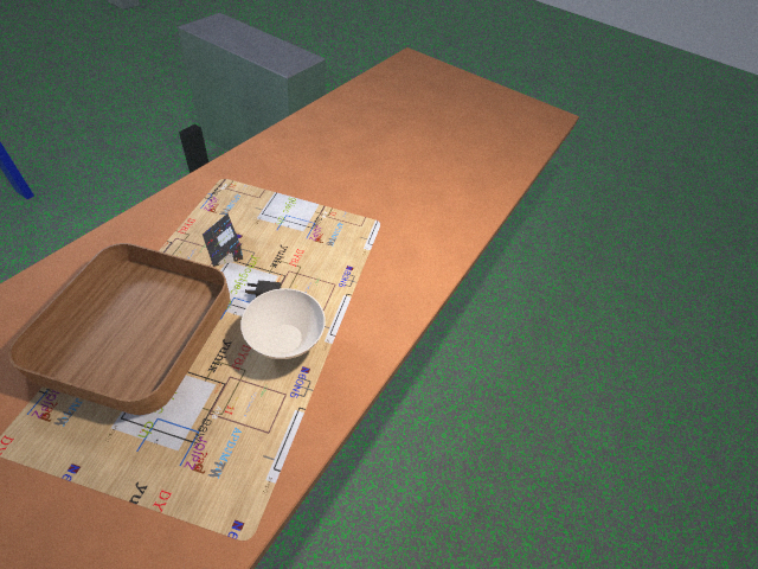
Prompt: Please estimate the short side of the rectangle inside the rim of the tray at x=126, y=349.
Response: roughly 19.1 cm

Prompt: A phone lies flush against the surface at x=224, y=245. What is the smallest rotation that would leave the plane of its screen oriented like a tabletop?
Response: roughly 36 degrees

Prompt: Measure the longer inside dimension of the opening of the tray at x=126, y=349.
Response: roughly 21.3 cm

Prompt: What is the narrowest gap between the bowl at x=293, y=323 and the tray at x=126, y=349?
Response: roughly 4.6 cm

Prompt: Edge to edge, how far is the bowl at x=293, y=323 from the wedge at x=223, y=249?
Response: roughly 11.5 cm

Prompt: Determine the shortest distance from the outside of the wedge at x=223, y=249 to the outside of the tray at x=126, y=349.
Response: roughly 2.8 cm

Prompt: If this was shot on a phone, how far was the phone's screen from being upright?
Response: roughly 50 degrees

